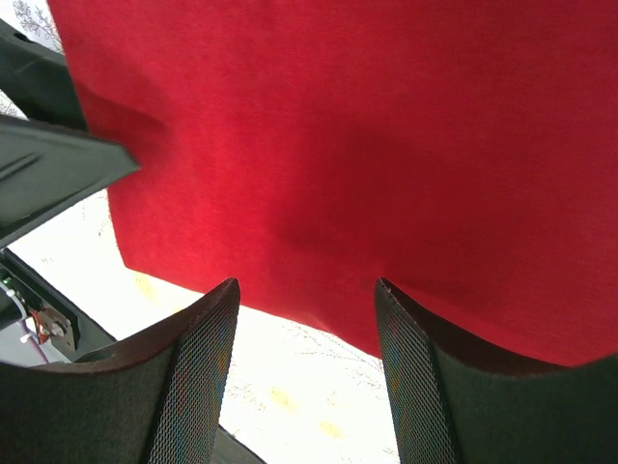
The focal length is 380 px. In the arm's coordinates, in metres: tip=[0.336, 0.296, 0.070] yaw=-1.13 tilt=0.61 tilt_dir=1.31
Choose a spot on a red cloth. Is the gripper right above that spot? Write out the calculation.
Red cloth: pixel (333, 145)
Spot straight below the gripper: (335, 253)
Offset right in the picture ~ -0.002 m
Offset up in the picture ~ 0.050 m
Picture right, in the arm's axes = (cos(yaw), sin(yaw)) = (cos(-1.13), sin(-1.13)) = (0.427, -0.904)
Picture up, in the arm's axes = (-sin(yaw), cos(yaw)) = (0.904, 0.427)
Move = offset right * picture right + offset up * picture up = -0.002 * (0.427, -0.904) + 0.050 * (0.904, 0.427) = (0.044, 0.023) m
New position = tip + move = (0.336, 0.296) + (0.044, 0.023) = (0.380, 0.319) m
Length of the move = sqrt(0.044**2 + 0.023**2) = 0.050 m
Lined up (within 0.02 m)? 0.050 >= 0.02, so no
